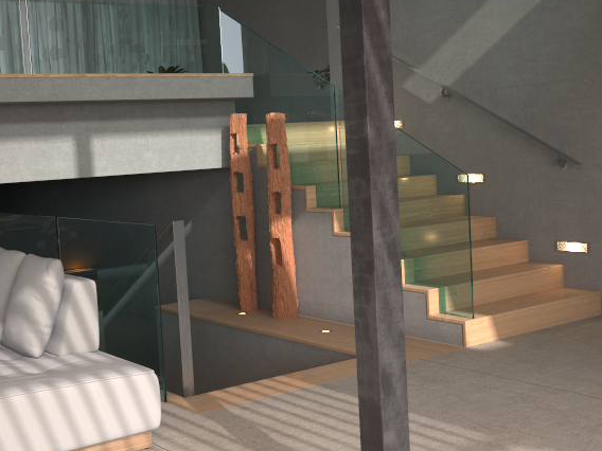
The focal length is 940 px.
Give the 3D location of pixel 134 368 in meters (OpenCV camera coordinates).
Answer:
(-0.77, 0.66, 4.30)

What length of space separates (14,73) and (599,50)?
4206 mm

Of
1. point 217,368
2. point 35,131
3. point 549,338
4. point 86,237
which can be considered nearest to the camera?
point 86,237

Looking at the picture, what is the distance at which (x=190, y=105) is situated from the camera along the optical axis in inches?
304

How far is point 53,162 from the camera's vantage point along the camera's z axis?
7021 millimetres

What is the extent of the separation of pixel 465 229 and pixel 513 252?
1330mm

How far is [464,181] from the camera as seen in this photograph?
607 centimetres

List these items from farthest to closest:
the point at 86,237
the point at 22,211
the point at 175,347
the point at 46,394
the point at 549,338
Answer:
the point at 22,211 → the point at 175,347 → the point at 549,338 → the point at 86,237 → the point at 46,394

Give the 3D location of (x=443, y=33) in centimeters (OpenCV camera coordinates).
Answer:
(120, -162, 789)

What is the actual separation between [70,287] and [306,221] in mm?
2923

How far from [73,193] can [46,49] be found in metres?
4.20

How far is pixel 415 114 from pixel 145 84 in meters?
2.47

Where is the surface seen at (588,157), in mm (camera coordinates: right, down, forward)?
(2096, -499, 6873)

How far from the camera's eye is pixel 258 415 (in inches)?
189

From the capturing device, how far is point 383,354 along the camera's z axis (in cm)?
320

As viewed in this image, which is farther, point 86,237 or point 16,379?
point 86,237

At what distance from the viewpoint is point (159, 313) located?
5.08 metres

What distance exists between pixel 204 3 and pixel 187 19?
28.1ft

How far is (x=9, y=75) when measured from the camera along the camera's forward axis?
6.49 m

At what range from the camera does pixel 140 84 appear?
7.11m

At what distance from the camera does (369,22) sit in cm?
311

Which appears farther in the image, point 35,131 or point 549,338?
point 35,131

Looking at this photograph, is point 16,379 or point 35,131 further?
point 35,131
